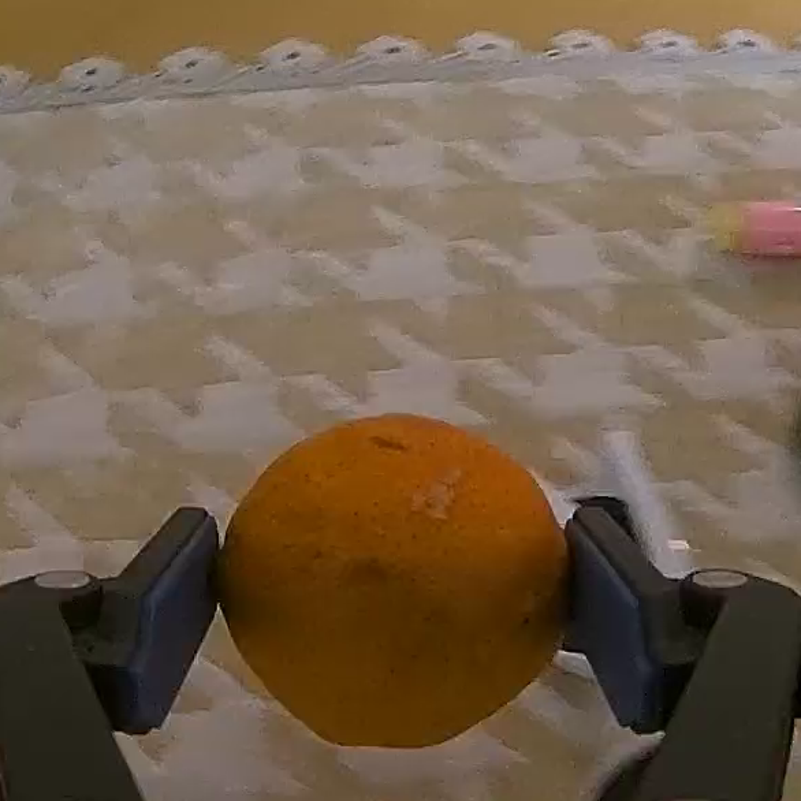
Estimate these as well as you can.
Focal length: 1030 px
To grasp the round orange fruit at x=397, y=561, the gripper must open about 4.7 cm.
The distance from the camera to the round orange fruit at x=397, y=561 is 12.9 cm.
